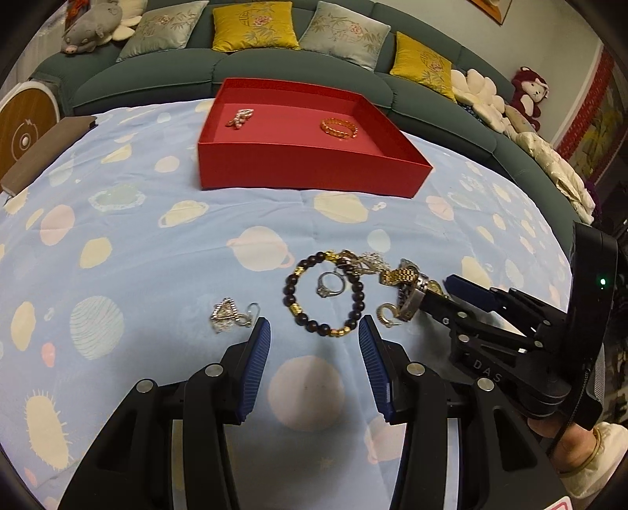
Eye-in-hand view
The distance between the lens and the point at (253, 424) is 11.4 centimetres.
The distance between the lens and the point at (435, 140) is 91.4 centimetres.
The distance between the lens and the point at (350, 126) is 34.7 centimetres.
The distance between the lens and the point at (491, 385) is 6.1 centimetres.
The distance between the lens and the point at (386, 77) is 88.0 centimetres.
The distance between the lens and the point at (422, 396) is 6.3 centimetres.
